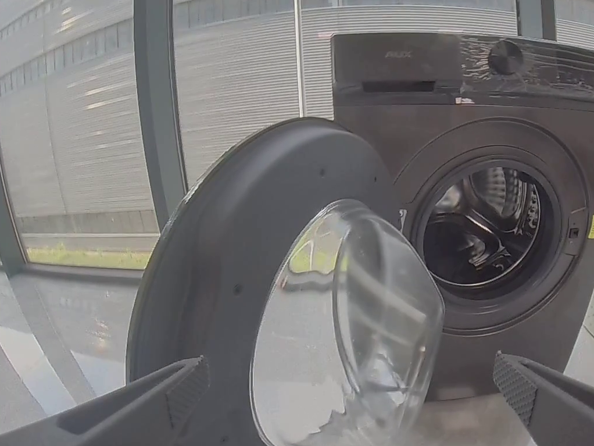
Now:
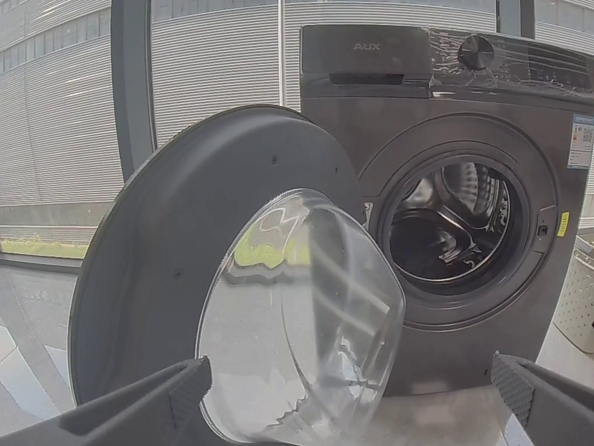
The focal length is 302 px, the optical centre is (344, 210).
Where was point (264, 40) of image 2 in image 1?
[282, 47]
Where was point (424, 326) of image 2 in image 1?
[458, 331]
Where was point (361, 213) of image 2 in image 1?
[397, 220]
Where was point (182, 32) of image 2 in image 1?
[200, 41]
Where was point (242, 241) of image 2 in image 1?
[294, 254]
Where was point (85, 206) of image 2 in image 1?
[109, 214]
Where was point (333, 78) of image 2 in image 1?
[365, 86]
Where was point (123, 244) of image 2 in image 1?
[182, 262]
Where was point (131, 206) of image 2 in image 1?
[189, 224]
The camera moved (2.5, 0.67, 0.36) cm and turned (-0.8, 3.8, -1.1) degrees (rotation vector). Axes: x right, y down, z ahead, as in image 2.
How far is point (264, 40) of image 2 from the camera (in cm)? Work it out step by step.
Match in image 1: (282, 47)
Lens distortion: too large to triangulate
Depth by eye ≈ 102.6 cm
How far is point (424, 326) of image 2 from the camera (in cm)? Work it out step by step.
Match in image 1: (458, 331)
Lens distortion: too large to triangulate
Depth by eye ≈ 62.1 cm
